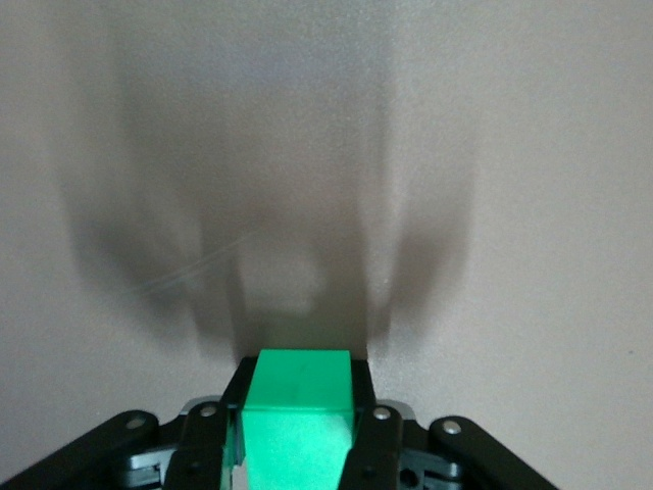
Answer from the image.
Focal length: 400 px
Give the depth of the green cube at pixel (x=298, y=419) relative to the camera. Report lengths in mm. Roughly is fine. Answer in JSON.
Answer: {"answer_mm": 119}
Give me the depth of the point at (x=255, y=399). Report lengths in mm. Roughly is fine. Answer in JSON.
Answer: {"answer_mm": 122}
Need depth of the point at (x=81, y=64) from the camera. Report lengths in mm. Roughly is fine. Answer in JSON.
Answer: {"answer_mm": 125}
